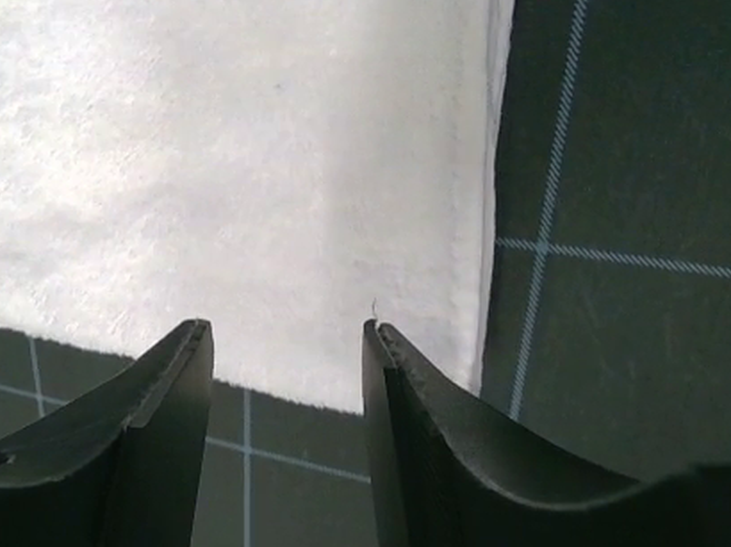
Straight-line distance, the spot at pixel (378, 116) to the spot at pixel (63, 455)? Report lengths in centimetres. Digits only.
16.1
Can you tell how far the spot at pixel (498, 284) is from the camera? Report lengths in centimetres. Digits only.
24.1
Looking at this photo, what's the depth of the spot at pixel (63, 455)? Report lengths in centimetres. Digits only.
7.3
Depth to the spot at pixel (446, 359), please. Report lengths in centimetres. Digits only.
22.6
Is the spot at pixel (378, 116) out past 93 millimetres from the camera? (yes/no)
yes
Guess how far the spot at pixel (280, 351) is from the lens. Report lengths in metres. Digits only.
0.252
